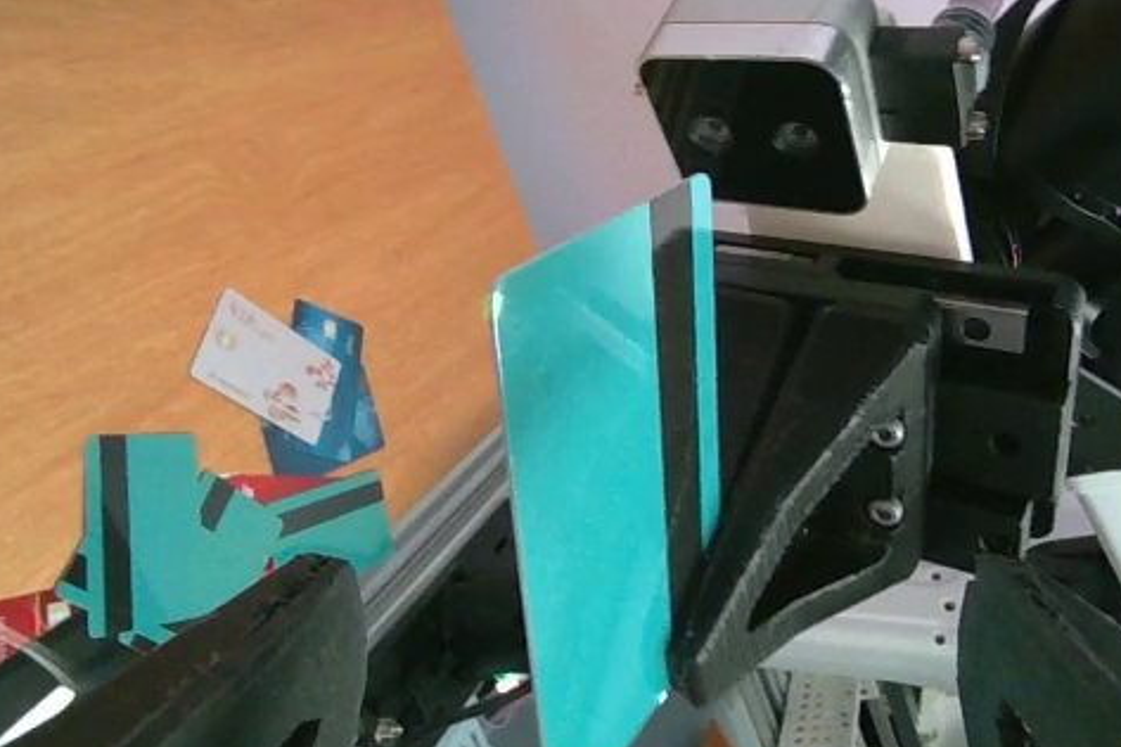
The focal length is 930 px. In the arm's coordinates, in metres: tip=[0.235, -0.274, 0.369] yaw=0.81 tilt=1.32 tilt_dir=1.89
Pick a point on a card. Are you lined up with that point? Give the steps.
Card: at (603, 496)
Going straight down, the gripper lands: left of the image
Offset right in the image ≈ 0.020 m
Offset up in the image ≈ 0.020 m
Image right, in the arm's axes = (cos(yaw), sin(yaw)) = (cos(0.81), sin(0.81)) = (0.689, 0.724)
Image up, in the arm's axes = (-sin(yaw), cos(yaw)) = (-0.724, 0.689)
Move = offset right × image right + offset up × image up = 0.020 × (0.689, 0.724) + 0.020 × (-0.724, 0.689) = (-0.001, 0.028) m
New position = tip + move = (0.235, -0.274) + (-0.001, 0.028) = (0.234, -0.246) m
Length of the move = √((-0.001)² + 0.028²) = 0.028 m
Lined up (within 0.02 m)? 0.028 ≥ 0.02, so no
